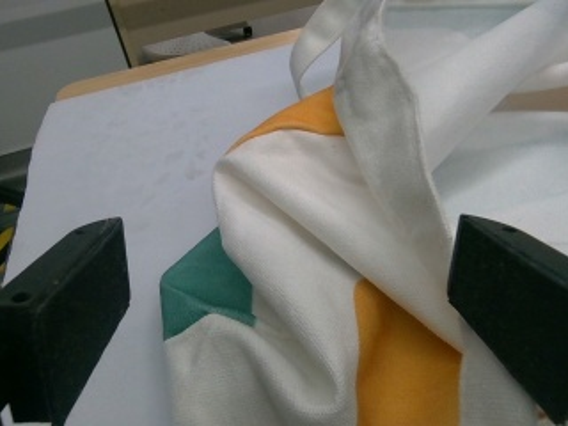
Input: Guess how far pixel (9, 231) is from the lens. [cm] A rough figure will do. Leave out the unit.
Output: 115
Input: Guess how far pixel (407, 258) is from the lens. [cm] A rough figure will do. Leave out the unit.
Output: 14
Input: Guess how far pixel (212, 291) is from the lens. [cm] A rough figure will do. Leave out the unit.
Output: 17
